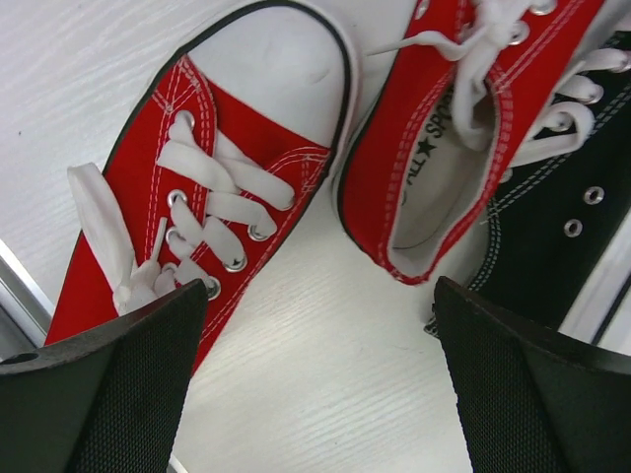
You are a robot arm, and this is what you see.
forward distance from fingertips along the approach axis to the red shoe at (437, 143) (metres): 0.08
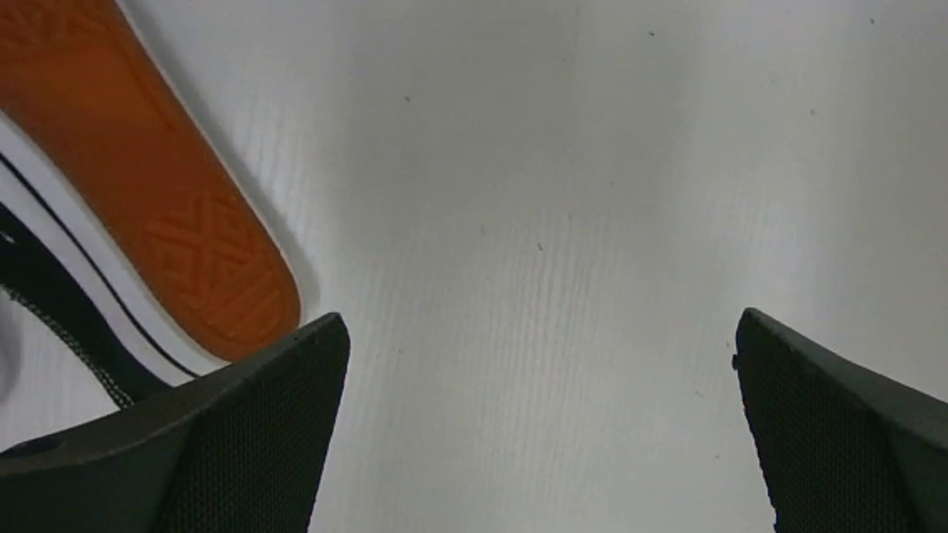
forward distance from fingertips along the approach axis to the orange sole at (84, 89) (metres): 0.09
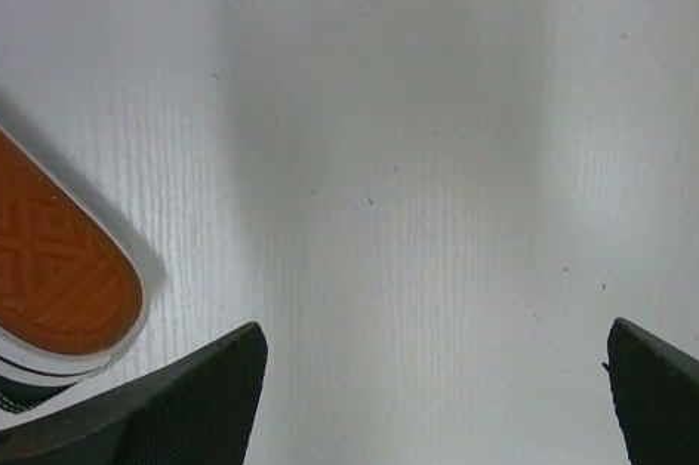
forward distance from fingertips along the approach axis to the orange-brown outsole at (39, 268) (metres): 0.05
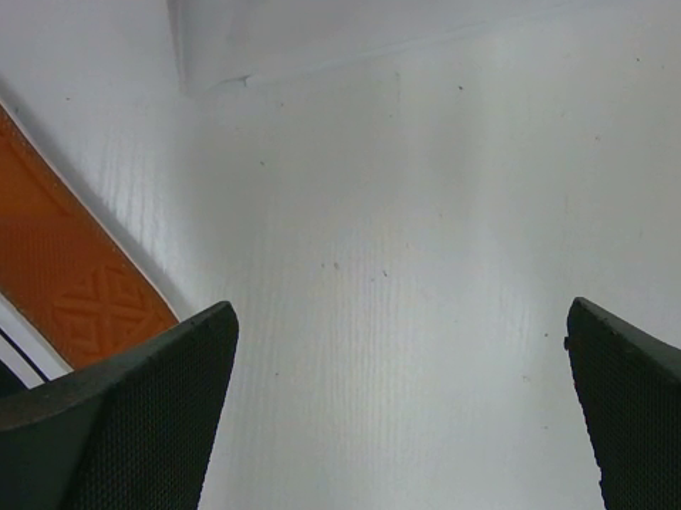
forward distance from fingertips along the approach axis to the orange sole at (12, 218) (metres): 0.06
